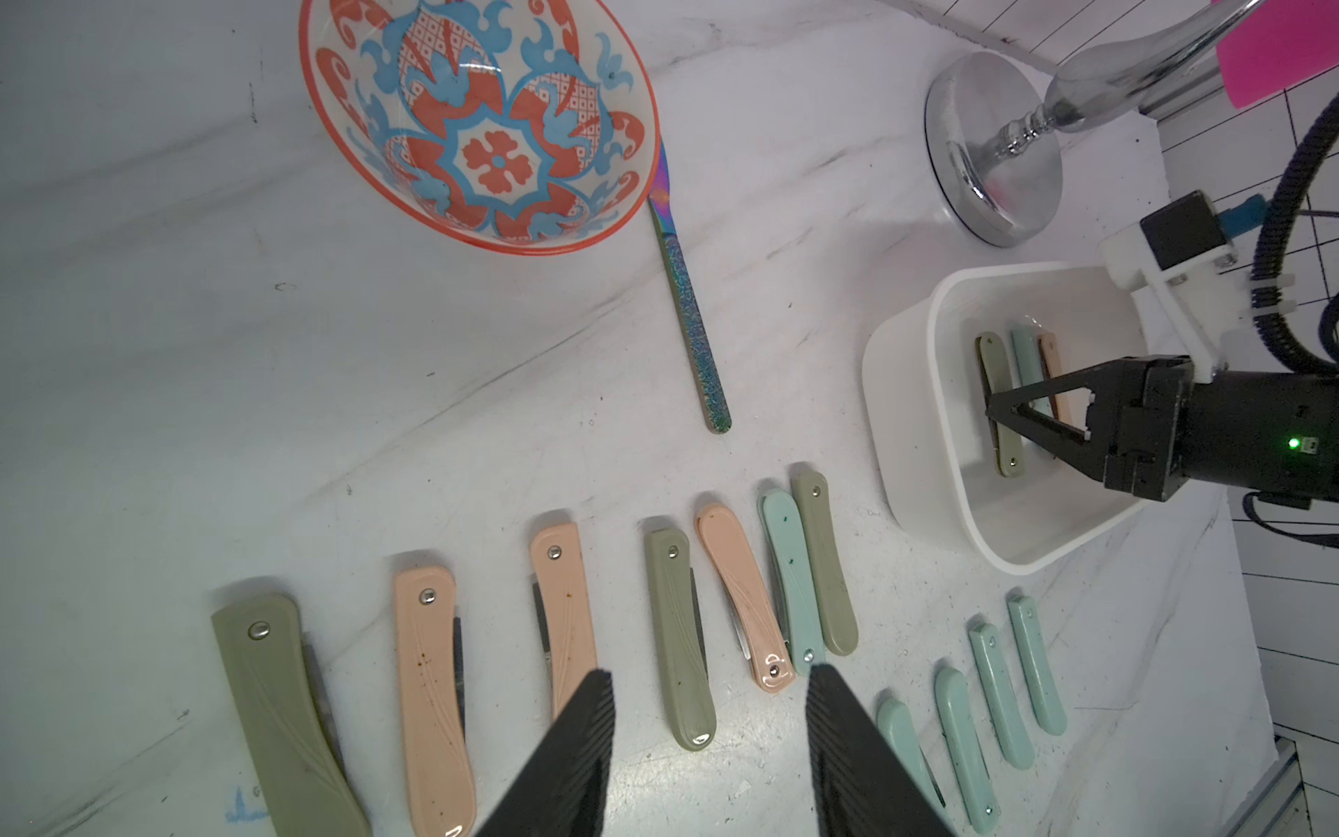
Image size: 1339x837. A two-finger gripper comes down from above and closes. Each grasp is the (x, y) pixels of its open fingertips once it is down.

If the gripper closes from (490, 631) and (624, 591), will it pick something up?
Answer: Yes

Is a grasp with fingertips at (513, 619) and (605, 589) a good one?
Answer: Yes

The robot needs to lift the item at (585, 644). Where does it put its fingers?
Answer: [[509, 619], [607, 588]]

